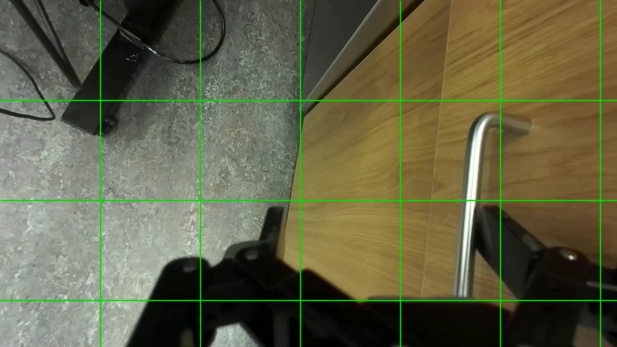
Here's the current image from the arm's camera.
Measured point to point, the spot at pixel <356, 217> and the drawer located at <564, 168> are 29.4 cm apart.
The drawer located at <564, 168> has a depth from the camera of 16.2 cm.
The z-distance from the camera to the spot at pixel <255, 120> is 91.0 cm.
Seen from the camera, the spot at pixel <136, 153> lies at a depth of 82.5 cm.
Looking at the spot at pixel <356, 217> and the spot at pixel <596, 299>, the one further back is the spot at pixel <356, 217>.
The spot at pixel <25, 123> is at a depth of 76.6 cm.
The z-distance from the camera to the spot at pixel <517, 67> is 20.0 cm.
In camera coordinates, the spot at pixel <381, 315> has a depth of 7.9 cm.
